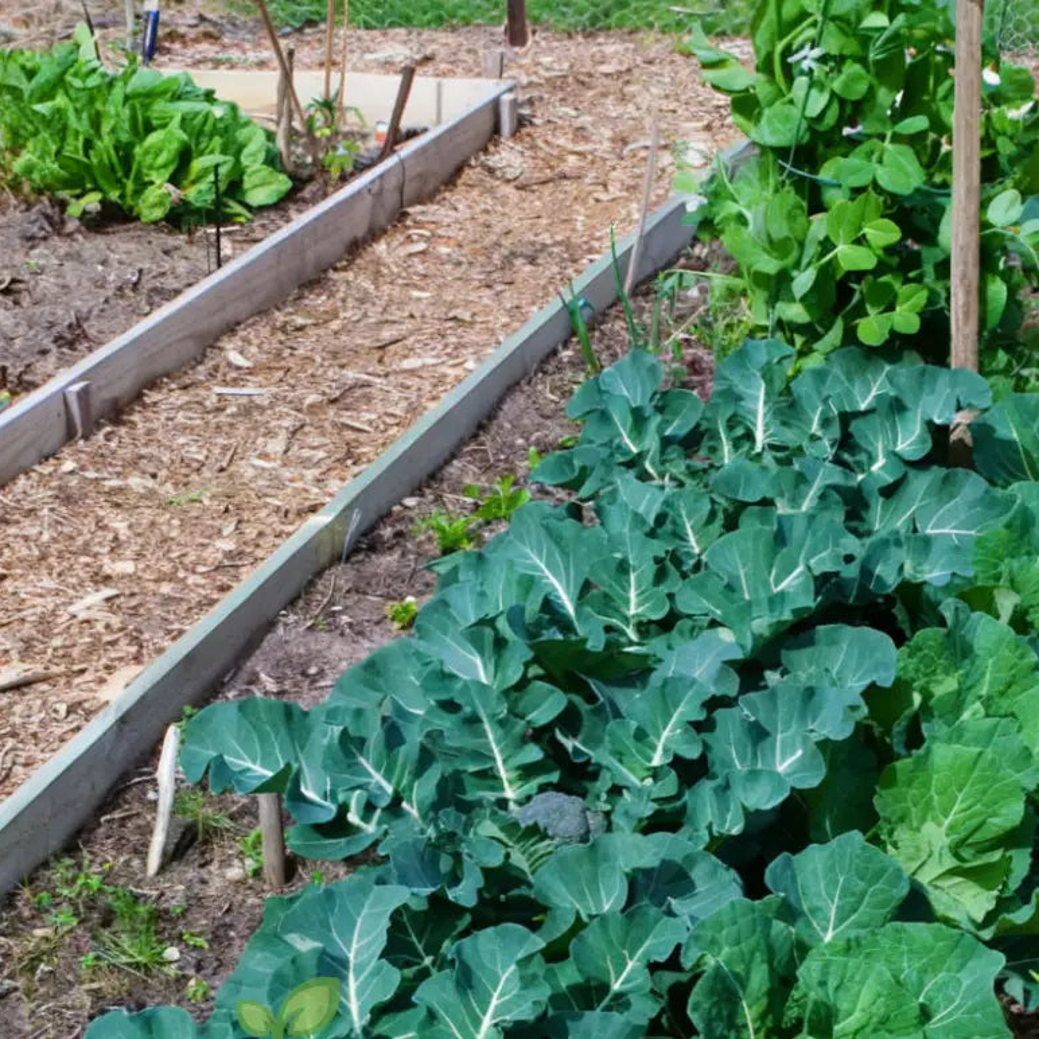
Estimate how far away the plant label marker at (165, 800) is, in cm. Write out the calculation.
Opposite edges: (173, 723), (155, 876)
True span parallel to the image plane ≈ 28.8 cm
Span in the image = √((173 - 155)² + (876 - 723)²) = 154 px
Focal length ≈ 1650 px
Distance from the camera = focal length · true span / span in the image = 1650 · 28.8 / 154 = 308.6 cm
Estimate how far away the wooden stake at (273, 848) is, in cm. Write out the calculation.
Opposite edges: (269, 793), (275, 890)
True span parallel to the image plane ≈ 17.3 cm
Span in the image = √((275 - 269)² + (890 - 793)²) = 97 px
Distance from the camera = focal length · true span / span in the image = 1650 · 17.3 / 97 = 294.3 cm
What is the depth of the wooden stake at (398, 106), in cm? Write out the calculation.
Opposite edges: (412, 62), (386, 158)
True span parallel to the image plane ≈ 35.1 cm
Span in the image = √((412 - 386)² + (158 - 62)²) = 99 px
Distance from the camera = focal length · true span / span in the image = 1650 · 35.1 / 99 = 585.0 cm
